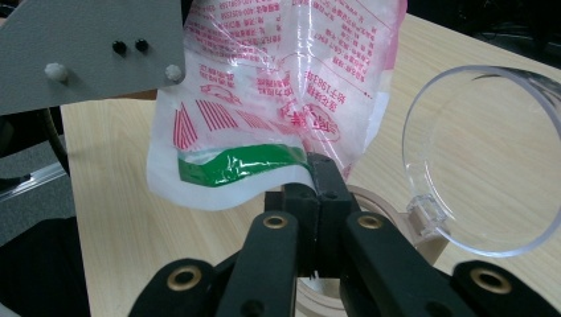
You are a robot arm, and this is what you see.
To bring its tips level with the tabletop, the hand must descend 15.5 centimeters.
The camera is 24.5 centimeters above the tabletop.
